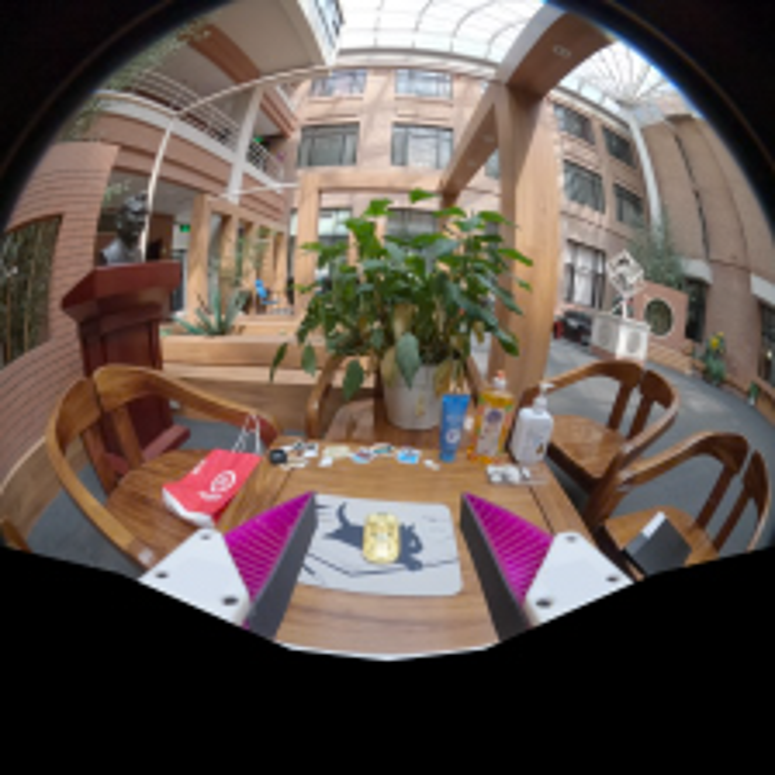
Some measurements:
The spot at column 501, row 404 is 15.1cm above the table.
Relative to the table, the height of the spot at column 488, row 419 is 11.2cm.
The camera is 39.4cm above the table.
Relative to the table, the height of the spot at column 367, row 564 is 0.0cm.
